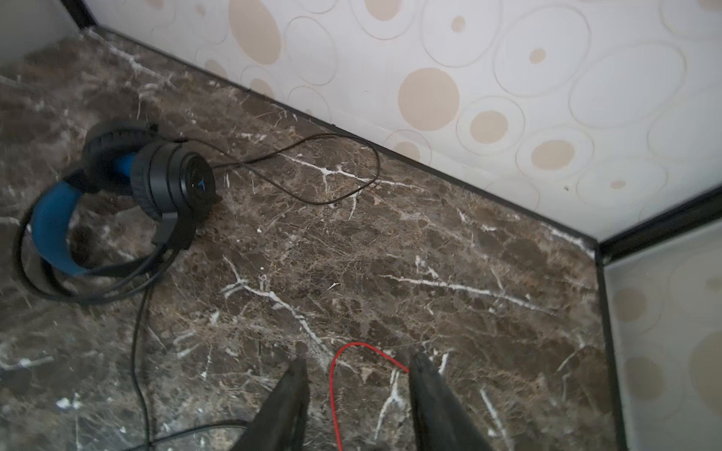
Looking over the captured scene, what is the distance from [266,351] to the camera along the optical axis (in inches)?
12.17

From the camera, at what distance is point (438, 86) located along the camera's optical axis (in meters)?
0.408

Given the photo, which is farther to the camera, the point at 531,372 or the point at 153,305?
the point at 531,372

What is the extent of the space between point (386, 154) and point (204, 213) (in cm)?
32.2

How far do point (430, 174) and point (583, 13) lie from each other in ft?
0.883

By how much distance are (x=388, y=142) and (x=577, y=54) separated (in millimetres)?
299

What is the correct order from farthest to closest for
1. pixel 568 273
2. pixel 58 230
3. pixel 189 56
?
pixel 189 56, pixel 568 273, pixel 58 230

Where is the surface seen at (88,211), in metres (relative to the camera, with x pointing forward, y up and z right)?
(0.356, 0.019, -0.383)

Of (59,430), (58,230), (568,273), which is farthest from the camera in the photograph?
(568,273)

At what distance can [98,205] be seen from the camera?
36.2cm

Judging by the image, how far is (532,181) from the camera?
0.467 metres

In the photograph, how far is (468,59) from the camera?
365 mm

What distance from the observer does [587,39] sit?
30.1 centimetres

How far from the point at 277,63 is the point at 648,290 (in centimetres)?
74.9

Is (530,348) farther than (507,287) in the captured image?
No

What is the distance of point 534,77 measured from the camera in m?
0.349

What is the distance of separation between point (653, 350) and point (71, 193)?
0.845 m

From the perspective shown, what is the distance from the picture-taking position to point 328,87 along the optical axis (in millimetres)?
484

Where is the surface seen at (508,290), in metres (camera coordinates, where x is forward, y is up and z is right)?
(0.396, -0.093, 0.229)

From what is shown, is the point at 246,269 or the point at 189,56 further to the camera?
the point at 189,56

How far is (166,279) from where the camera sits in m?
0.329

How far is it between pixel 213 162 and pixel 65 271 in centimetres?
22.1

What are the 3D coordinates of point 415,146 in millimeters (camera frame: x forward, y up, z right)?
(506, 148, 110)
